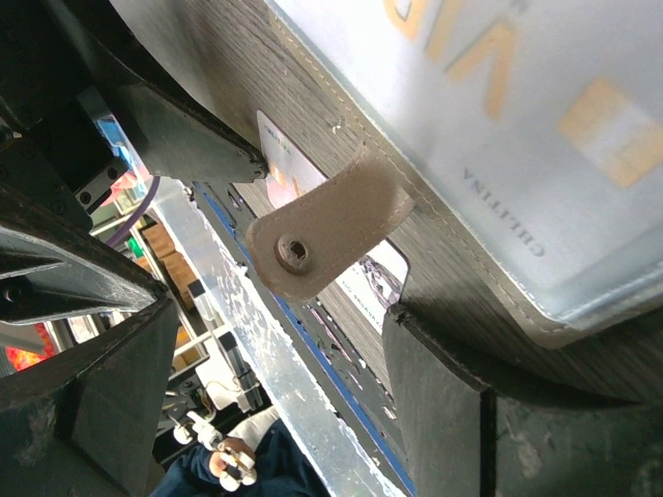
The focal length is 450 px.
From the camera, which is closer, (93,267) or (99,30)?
(93,267)

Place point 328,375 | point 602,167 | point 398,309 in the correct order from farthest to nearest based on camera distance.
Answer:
point 328,375, point 398,309, point 602,167

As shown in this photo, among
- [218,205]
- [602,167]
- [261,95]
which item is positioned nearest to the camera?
[602,167]

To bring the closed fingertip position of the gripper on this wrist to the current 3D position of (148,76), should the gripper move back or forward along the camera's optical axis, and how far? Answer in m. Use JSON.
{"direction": "forward", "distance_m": 0.030}

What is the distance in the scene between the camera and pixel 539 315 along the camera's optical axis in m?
0.083

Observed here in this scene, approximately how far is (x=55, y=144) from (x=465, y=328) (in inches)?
7.46

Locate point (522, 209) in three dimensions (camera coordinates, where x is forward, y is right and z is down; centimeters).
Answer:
(6.9, 2.8, -0.6)

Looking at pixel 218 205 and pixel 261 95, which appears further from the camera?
pixel 218 205

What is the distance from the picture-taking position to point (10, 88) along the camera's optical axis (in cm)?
16.3

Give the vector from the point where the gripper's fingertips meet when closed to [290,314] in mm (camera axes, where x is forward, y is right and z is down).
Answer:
(137, -9, 22)

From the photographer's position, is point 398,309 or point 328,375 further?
point 328,375

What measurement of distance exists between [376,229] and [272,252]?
3.0 centimetres

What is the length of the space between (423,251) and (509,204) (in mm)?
50

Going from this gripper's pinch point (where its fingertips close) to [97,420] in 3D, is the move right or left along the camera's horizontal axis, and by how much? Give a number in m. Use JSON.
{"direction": "left", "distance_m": 0.028}

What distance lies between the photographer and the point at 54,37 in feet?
0.575

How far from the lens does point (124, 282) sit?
0.457ft

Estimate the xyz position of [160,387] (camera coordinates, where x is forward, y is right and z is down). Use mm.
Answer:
(127, -50, 41)

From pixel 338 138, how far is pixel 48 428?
9.7 cm

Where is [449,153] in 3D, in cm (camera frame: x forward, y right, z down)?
(7.6, 1.9, -1.6)

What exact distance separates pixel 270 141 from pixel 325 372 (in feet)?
0.516

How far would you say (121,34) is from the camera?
17.9 cm

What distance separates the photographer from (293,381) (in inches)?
15.97

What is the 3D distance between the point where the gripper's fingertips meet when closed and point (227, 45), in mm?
97

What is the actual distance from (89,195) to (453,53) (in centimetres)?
19.5

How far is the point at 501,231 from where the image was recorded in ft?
0.244

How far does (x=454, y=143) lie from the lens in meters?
0.073

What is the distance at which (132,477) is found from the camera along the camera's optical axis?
0.103 meters
